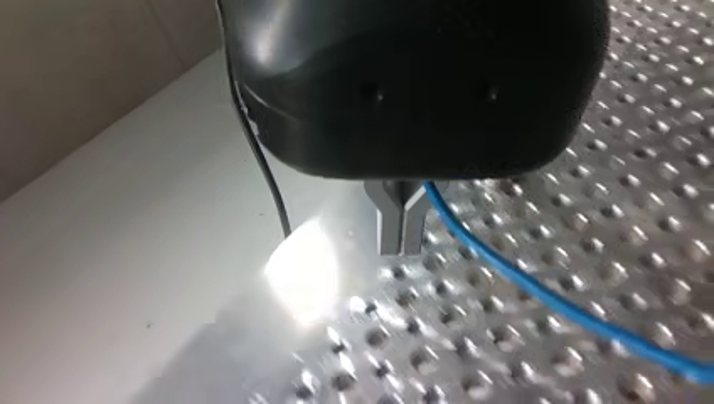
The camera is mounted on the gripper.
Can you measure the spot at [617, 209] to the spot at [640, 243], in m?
0.020 m
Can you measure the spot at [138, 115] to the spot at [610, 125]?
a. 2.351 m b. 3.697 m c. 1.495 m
a
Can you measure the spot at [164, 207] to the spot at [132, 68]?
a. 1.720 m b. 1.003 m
b
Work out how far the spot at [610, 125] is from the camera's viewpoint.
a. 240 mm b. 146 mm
a
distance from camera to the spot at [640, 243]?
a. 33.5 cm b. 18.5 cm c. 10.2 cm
b
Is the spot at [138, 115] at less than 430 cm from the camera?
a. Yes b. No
a
